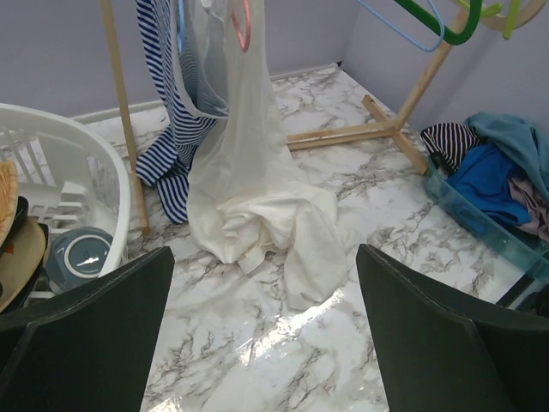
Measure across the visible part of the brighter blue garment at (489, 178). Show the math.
Real span ≈ 14.6 cm
Edges: (464, 158), (527, 210)
Span in pixels = √((527 - 464)² + (210 - 158)²) = 82 px
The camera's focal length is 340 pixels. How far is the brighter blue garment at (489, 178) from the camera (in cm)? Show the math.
Depth = focal length · real span / span in pixels = 340 · 14.6 / 82 = 60.5 cm
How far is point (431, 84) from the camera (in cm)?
84.0
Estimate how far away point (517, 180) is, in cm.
62.2
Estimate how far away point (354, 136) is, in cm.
76.6
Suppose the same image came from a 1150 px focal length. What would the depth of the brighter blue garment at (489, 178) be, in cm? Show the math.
Depth = focal length · real span / span in pixels = 1150 · 14.6 / 82 = 204.8 cm
